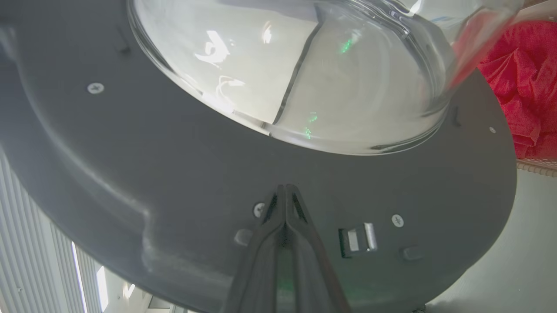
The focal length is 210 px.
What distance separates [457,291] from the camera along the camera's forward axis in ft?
1.403

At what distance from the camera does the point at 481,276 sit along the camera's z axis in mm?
398

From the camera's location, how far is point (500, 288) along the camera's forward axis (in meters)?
0.362

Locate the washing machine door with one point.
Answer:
(174,174)

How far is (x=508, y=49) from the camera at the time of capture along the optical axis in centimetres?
28.4
